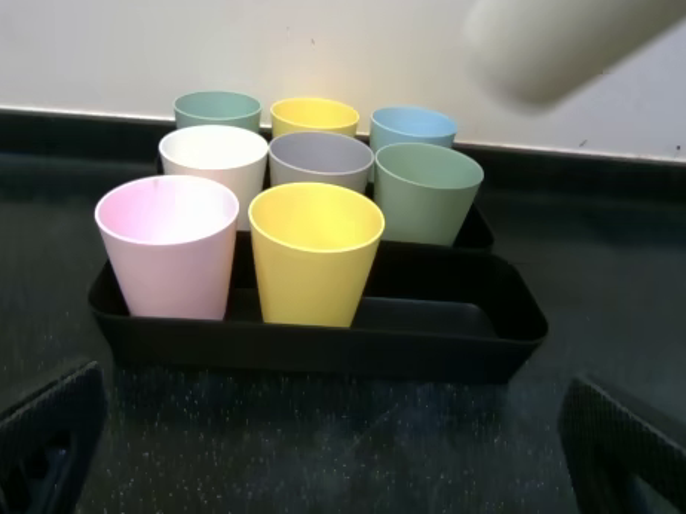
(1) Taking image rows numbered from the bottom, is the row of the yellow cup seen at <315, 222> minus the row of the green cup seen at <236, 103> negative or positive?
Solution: negative
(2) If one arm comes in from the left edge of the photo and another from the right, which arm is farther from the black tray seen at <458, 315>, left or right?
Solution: left
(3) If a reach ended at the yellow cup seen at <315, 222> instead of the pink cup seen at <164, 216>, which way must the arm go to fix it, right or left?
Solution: left
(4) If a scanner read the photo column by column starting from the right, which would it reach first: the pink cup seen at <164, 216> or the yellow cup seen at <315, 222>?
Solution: the yellow cup
